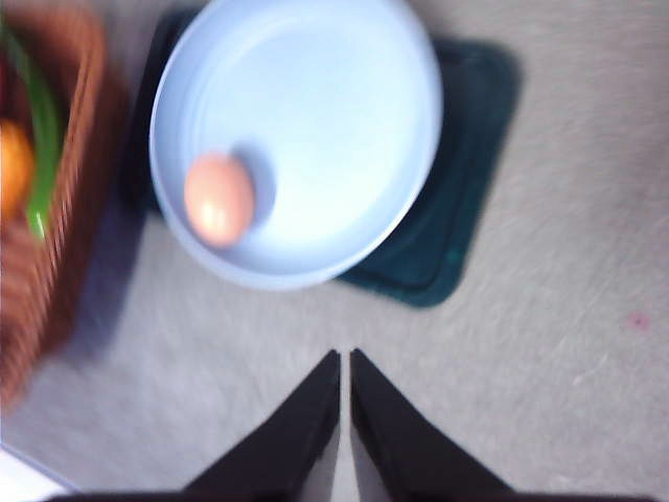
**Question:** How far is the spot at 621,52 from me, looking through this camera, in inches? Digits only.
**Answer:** 10.0

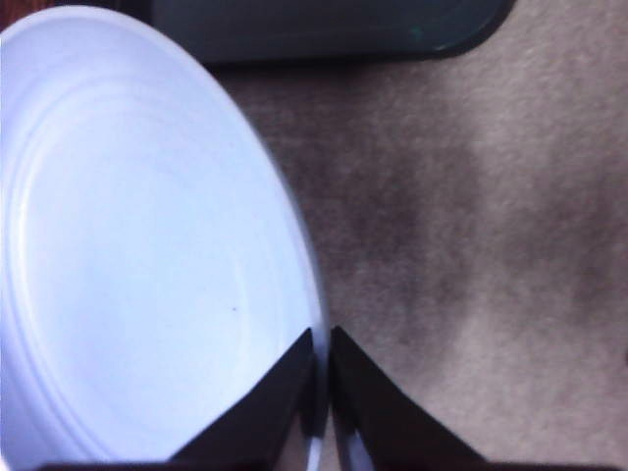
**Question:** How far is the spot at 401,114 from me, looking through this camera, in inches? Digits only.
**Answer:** 6.6

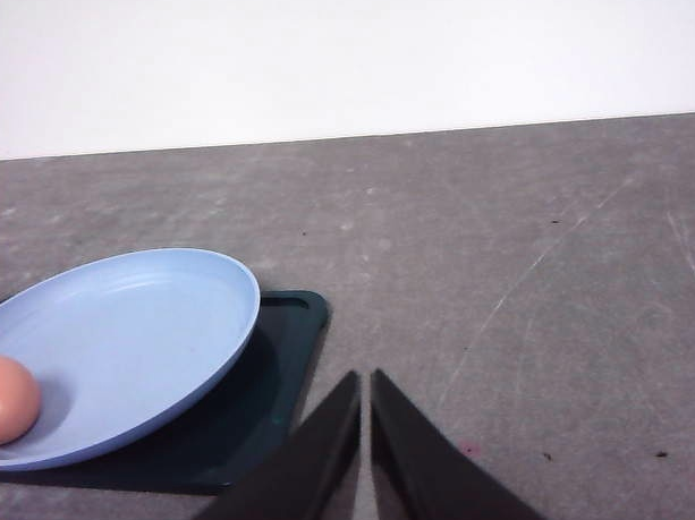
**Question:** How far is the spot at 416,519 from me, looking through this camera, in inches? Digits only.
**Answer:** 2.6

